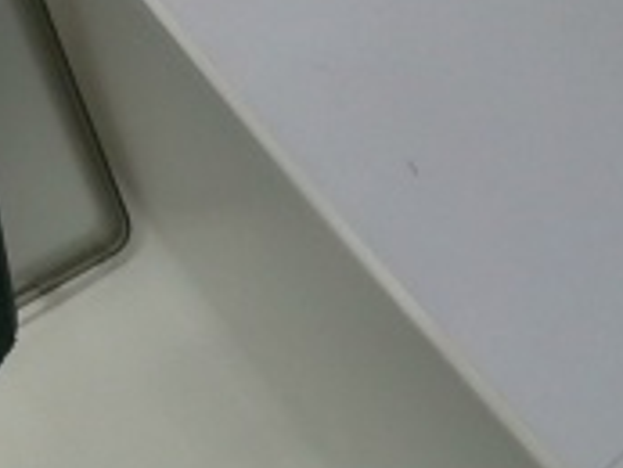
Who is nearer to the camera, the spot at pixel (538,343) or the spot at pixel (423,127)?
Answer:
The spot at pixel (538,343) is closer to the camera.
The spot at pixel (549,12) is less than 20cm from camera, true? Reply YES or NO.
Answer:
NO
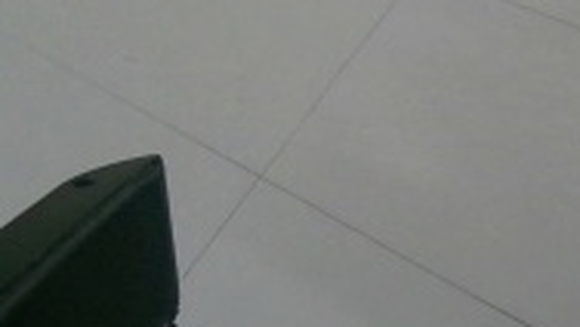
The spot at pixel (439,171) is less than 9cm from camera, true? Reply YES or NO.
Answer:
NO
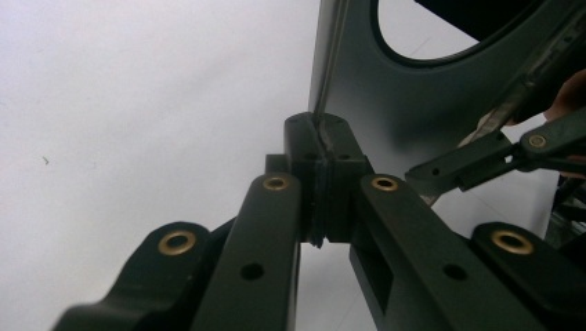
The spot at pixel (174,113) is less than 10cm from camera, true? Reply YES or NO.
Answer:
NO
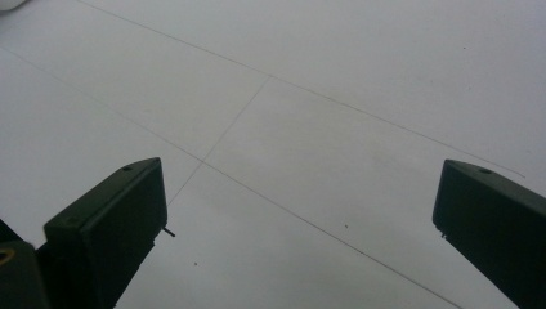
The spot at pixel (166,182) is less than 33cm from camera, true? Reply YES or NO.
Answer:
YES
